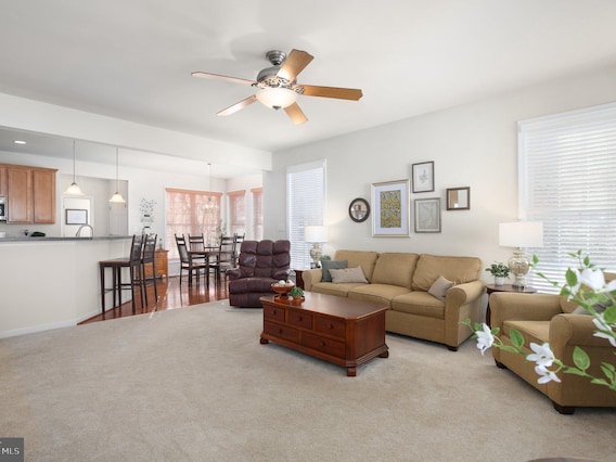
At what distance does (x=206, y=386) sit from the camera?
265cm

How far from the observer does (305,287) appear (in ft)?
15.7

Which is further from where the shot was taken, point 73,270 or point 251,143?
point 251,143

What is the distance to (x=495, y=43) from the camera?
2920 mm

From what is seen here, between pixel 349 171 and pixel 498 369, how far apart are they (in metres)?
3.43

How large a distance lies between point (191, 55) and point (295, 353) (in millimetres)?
2943

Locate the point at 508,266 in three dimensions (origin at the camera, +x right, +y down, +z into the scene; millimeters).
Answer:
(2165, 382, 3769)

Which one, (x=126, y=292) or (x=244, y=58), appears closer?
(x=244, y=58)

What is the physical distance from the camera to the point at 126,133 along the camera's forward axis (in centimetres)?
463

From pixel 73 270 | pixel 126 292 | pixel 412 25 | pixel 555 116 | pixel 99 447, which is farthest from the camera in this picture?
pixel 126 292

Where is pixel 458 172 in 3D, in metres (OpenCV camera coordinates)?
(1.90, -0.74, 4.38)

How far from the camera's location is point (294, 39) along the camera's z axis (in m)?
2.78

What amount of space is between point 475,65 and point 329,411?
3306 millimetres

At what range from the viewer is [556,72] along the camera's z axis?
138 inches

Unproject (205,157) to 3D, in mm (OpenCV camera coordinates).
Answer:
(-1715, -1220, 5605)

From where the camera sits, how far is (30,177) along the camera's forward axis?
20.7ft

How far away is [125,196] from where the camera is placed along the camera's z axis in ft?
26.4

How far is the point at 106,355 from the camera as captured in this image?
3.26m

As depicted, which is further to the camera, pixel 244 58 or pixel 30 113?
pixel 30 113

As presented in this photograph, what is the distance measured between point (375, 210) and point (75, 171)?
6486mm

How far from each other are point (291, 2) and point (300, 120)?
3.83 feet

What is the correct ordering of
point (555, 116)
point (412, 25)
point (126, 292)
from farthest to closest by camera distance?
point (126, 292) > point (555, 116) > point (412, 25)

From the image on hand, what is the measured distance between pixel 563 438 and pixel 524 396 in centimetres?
49
